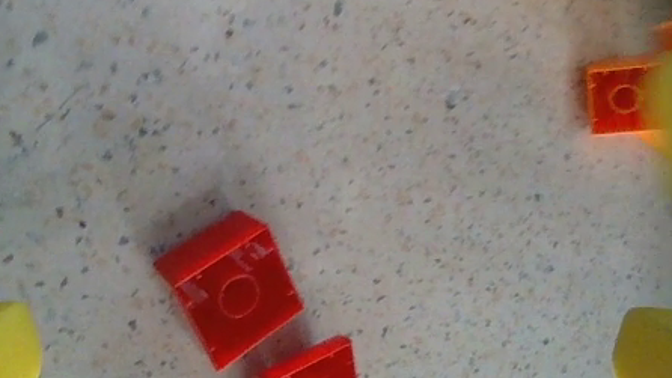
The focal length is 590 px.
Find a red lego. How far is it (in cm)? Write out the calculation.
Position in the image: (228, 276)
Edges: (202, 231), (264, 336)
Size in the image = √((264 - 202)² + (336 - 231)²) = 122 px
True size ≈ 3.6 cm
Distance = focal length · true size / size in the image = 590 · 3.6 / 122 = 17.4 cm
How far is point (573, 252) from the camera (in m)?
0.286
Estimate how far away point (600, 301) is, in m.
0.303
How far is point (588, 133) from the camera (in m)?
0.283
